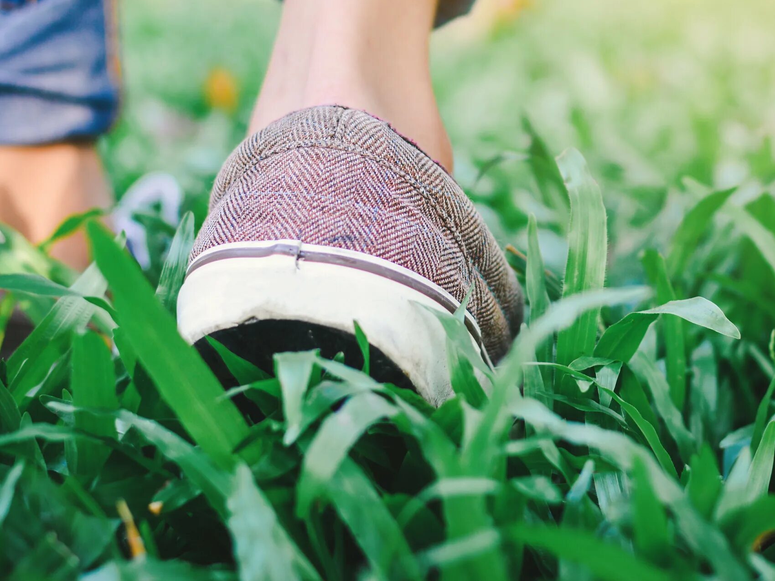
Prompt: depth of the blade of grass located at (170, 355)
In mm, please. Tell me briefly.
Response: Estimated at 268 mm.

Prompt: Can you estimate how wide the blade of grass located at (170, 355) actually is (mm)? Tell me briefly.
Response: Looks like 11 mm.

Prompt: Guess how far the herringbone tweed shoe upper located at (364, 207) is from the lens. In mm, please. Tell me briefly.
Response: 304 mm from the camera.

